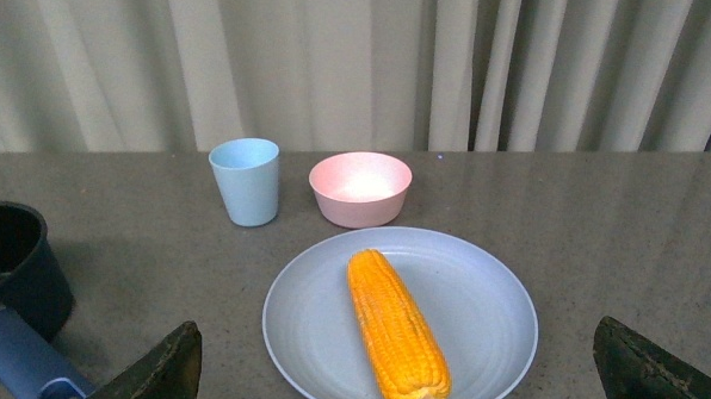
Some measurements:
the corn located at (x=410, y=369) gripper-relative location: 29 mm to the right, 182 mm down, 160 mm forward
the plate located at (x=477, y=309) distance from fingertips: 349 mm
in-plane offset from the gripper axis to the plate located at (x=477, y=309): 100 mm to the right, 211 mm down
